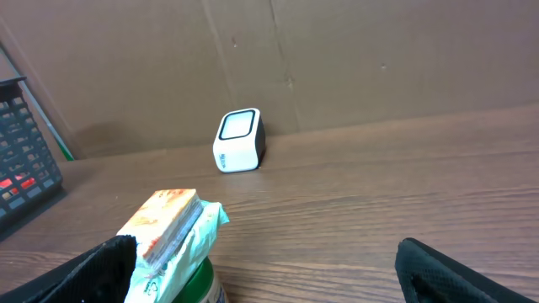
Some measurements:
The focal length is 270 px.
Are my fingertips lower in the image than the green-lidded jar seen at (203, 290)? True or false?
false
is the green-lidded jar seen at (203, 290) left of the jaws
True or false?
true
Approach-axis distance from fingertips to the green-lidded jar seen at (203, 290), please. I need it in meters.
0.089 meters
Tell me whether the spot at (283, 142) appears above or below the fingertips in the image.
above
